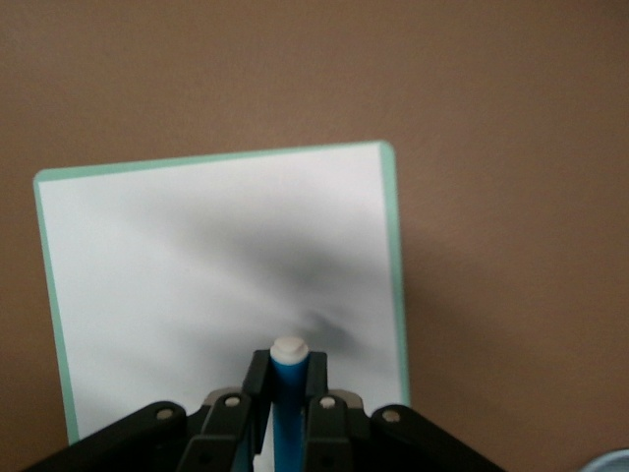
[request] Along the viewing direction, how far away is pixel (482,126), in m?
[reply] 0.228
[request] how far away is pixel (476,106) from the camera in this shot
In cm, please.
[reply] 22.7
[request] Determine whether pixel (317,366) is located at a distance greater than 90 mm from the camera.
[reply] yep
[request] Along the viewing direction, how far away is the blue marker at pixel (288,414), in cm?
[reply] 15.3
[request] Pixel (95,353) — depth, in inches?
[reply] 9.5
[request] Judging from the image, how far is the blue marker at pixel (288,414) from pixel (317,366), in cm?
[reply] 2.7
